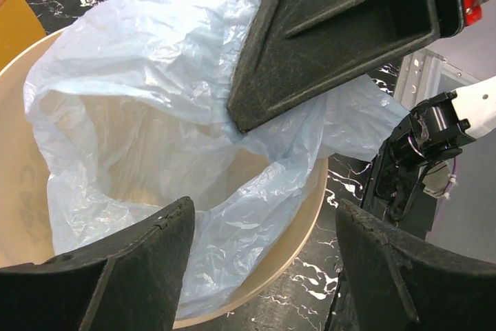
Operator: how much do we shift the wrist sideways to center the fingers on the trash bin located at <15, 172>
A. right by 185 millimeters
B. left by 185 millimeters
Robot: B
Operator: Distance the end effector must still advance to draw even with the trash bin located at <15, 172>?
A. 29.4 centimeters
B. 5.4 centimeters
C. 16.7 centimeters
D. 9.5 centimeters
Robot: B
